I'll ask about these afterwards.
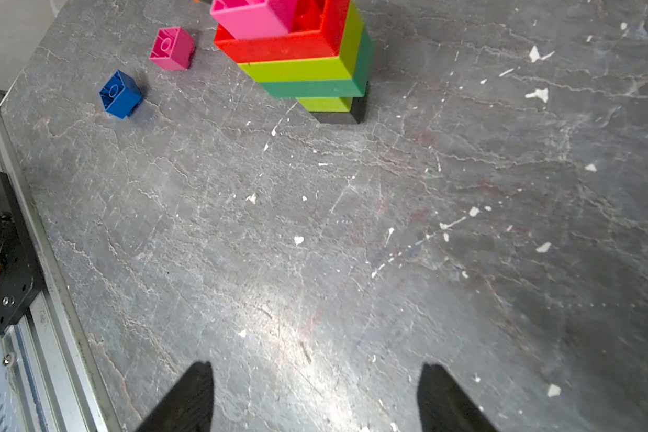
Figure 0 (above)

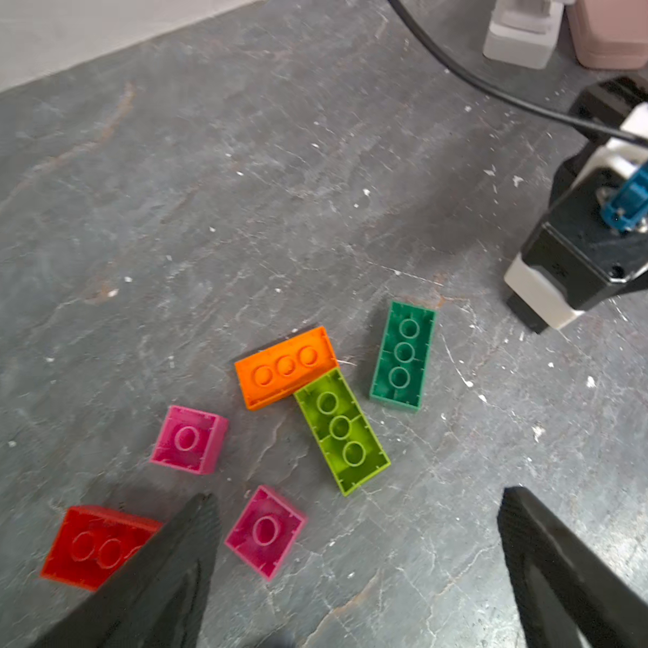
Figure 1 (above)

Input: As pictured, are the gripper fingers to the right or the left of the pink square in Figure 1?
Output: right
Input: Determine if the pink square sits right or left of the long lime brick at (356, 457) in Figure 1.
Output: left
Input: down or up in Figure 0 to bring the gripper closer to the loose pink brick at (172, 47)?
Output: up
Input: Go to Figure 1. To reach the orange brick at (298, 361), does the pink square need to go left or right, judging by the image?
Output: right
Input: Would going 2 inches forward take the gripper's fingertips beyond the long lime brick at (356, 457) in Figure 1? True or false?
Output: false
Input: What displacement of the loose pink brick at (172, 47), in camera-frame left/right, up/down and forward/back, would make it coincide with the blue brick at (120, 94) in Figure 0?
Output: left 2.3 inches, down 1.5 inches, forward 0.6 inches
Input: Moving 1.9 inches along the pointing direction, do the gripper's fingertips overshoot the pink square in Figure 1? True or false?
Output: false
